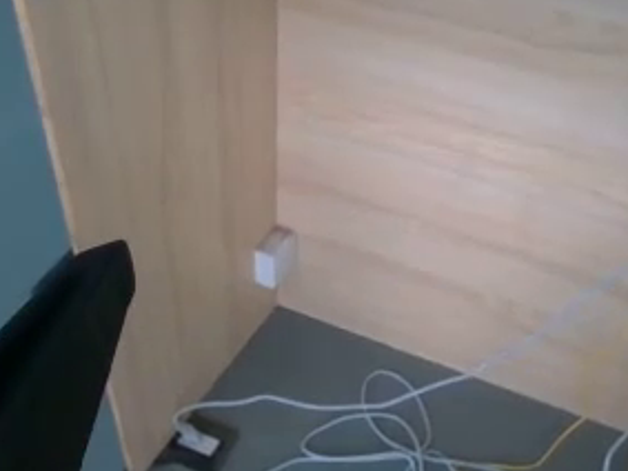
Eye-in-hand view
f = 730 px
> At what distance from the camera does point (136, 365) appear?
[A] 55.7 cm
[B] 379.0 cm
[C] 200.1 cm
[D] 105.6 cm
[D]
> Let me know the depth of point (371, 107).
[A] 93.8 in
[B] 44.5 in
[B]
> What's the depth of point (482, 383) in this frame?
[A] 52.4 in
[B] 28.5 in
[A]
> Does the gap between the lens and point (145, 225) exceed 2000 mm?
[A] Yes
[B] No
[B]
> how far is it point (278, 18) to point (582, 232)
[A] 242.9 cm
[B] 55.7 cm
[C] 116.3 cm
[B]
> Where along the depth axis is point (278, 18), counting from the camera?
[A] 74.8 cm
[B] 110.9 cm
[B]
